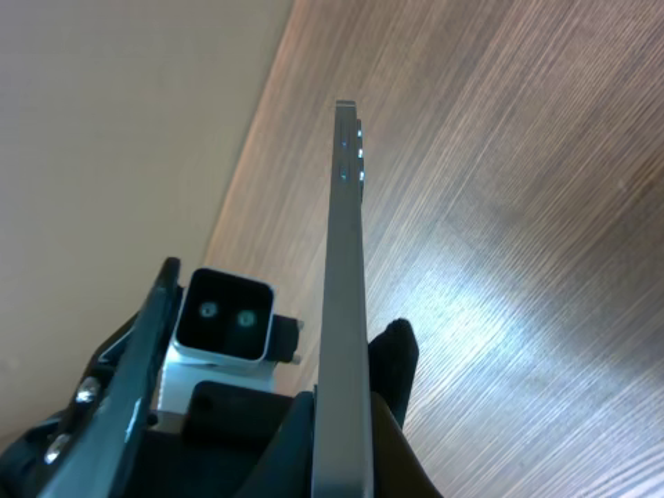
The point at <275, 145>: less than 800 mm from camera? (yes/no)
Yes.
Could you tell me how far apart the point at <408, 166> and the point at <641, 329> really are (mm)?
223 mm.
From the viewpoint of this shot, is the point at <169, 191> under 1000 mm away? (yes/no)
Yes.
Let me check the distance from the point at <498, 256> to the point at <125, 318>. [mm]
557 mm.
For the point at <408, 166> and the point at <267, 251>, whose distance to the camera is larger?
The point at <267, 251>.
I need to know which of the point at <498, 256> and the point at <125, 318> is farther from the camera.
The point at <125, 318>.
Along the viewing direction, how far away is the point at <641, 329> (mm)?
296 mm.
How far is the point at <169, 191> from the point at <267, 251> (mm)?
145 mm.
